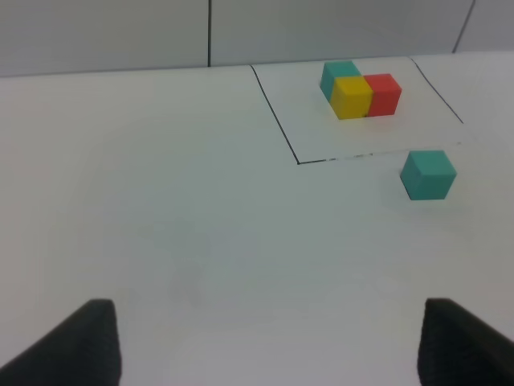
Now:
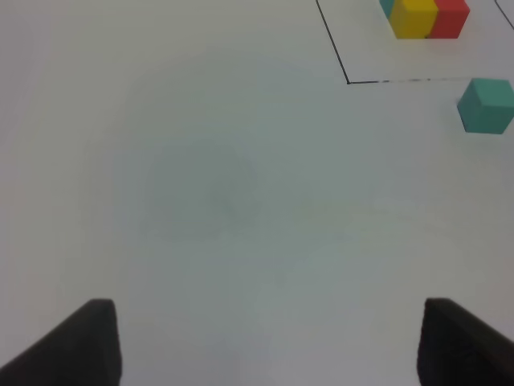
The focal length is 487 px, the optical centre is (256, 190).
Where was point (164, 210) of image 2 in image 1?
[126, 303]
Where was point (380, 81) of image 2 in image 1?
[327, 159]
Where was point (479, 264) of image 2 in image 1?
hidden
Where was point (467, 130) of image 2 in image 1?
[411, 198]
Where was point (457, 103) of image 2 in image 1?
[399, 173]
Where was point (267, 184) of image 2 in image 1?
[228, 267]
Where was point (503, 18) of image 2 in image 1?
[433, 93]
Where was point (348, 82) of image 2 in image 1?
[298, 162]
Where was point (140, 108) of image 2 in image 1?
[99, 203]
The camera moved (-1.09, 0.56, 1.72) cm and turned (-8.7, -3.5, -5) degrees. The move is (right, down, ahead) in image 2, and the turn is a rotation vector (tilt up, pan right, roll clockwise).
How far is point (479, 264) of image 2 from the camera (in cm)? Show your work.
Same point in image 1: hidden, so can't triangulate
Depth ≈ 39.9 cm
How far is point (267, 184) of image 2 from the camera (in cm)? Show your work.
Same point in image 1: (228, 267)
Lens distortion: small
With the camera's turn undone = (228, 267) rotated by (8.7, 3.5, 5) degrees = (255, 191)
Shift in x = 255 - 267 = -12 px
Pixels from centre = 255 - 256 = -1 px
Depth = (focal length × move right - pixels from centre × move ahead) / shift = (487 × (-1.09) - (-1) × 1.72) / (-12) = (-530.83 - (-1.72)) / (-12) = -529.11 / (-12) = 44.1 cm
